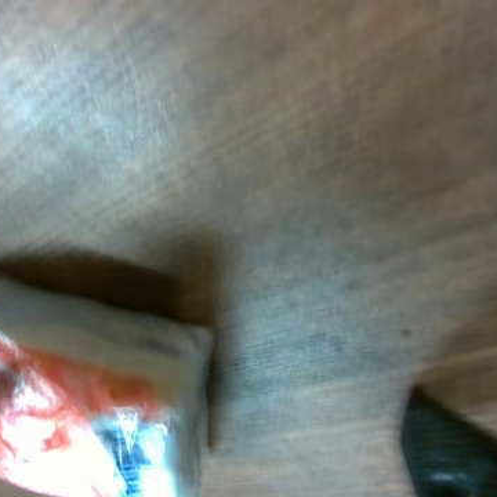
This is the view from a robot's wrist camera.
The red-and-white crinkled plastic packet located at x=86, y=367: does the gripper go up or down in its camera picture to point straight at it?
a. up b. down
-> a
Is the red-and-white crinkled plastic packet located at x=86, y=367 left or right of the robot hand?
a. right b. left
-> b
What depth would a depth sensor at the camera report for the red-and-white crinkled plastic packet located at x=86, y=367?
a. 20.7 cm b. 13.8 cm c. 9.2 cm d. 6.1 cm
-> c
